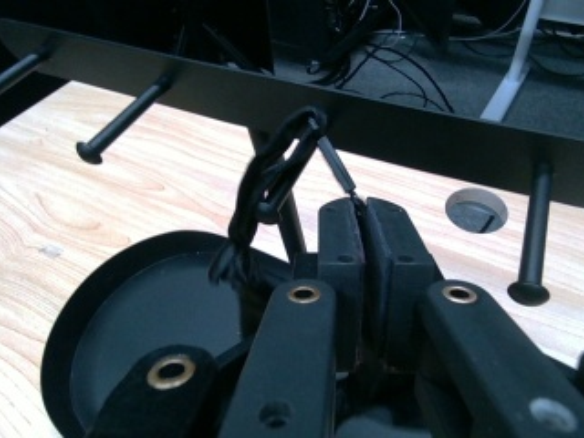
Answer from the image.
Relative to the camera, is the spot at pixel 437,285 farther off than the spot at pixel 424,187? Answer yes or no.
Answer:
No
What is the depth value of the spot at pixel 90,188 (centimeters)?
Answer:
41.1 cm
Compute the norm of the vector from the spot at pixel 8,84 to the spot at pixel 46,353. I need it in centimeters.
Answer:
17.8 cm
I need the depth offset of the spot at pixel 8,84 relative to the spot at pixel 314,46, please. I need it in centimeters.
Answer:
-131.2 cm
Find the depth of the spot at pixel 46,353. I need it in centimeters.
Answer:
26.8 cm
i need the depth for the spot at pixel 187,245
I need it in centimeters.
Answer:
32.5 cm
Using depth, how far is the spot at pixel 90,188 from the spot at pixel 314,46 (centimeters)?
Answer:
126.6 cm
